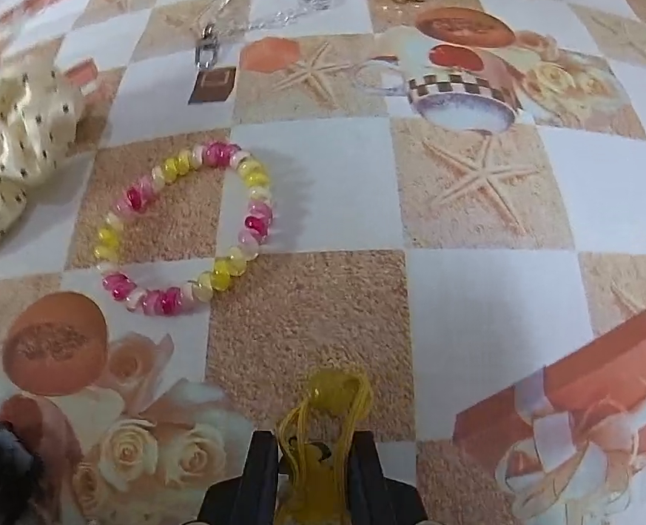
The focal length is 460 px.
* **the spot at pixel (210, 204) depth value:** 172 millimetres.
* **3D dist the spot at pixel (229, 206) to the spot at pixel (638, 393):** 166 millimetres.
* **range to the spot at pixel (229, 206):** 171 millimetres.
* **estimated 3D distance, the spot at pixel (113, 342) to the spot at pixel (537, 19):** 278 millimetres.
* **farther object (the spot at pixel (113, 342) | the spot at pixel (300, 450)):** The spot at pixel (113, 342).
